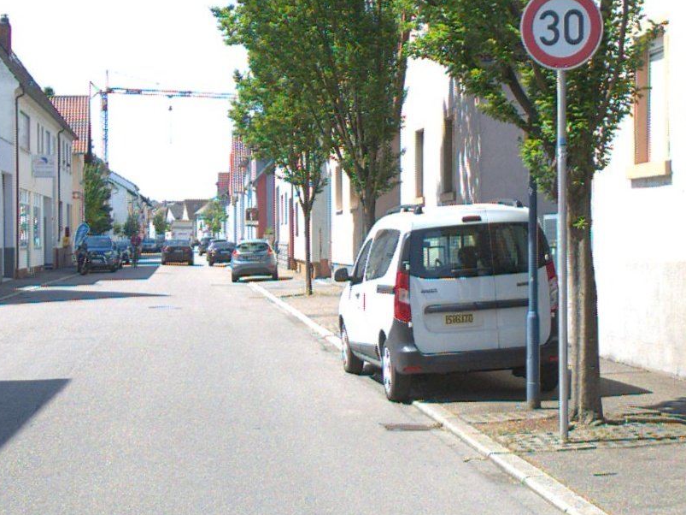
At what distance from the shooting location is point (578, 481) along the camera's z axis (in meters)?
8.60

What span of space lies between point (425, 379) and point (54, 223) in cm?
5508

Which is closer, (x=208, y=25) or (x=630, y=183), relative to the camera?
(x=630, y=183)

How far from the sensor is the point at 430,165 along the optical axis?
90.2ft

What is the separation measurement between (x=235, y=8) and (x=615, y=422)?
15124mm

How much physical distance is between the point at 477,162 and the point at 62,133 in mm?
51444

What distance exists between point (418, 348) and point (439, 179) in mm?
13864

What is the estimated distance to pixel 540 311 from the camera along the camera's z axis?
43.4 ft

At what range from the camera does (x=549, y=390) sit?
43.9 feet

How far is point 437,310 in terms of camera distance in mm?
13036

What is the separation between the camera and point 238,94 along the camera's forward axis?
118 ft

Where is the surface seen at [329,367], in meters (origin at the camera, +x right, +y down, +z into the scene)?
(-0.17, 1.26, 16.69)

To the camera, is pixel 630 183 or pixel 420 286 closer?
pixel 420 286

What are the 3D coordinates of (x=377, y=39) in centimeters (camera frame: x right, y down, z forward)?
(54, -331, 2202)

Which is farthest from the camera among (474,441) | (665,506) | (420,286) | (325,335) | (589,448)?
(325,335)

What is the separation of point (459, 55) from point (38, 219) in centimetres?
5156

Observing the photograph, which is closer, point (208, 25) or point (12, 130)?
point (208, 25)

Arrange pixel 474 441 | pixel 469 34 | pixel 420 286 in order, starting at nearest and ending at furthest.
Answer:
pixel 474 441, pixel 469 34, pixel 420 286

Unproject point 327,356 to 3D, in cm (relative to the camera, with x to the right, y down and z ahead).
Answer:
(-20, 124, 1813)

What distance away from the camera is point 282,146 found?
37.6 m

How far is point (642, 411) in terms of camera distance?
11359 mm

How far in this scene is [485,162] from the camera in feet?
75.9

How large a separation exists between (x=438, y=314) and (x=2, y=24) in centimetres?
5090
